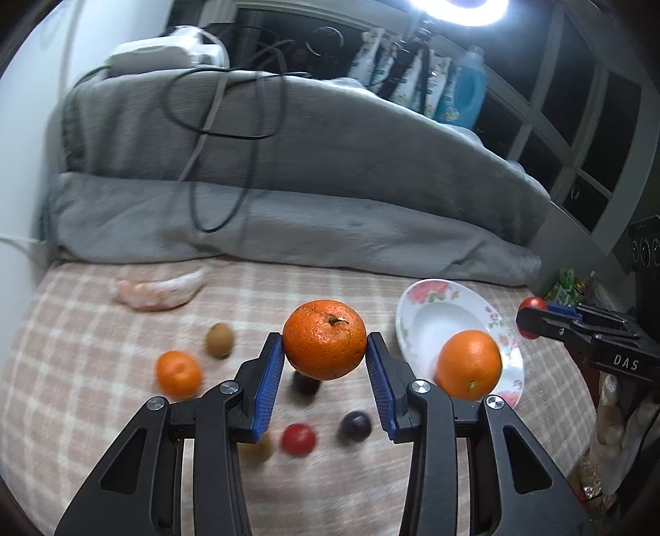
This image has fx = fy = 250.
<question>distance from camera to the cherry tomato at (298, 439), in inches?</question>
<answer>Close to 5.5in.</answer>
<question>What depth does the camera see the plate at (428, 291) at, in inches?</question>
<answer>About 10.9in.</answer>
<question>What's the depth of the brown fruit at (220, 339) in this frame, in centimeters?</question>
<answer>18.2cm.</answer>
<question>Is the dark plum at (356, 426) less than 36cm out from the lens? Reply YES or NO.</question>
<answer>YES</answer>
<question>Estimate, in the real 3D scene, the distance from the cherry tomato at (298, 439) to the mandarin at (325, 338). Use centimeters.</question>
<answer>Around 9.1cm, point to point.</answer>
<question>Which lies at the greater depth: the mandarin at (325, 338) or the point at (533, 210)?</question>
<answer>The point at (533, 210), by depth.</answer>
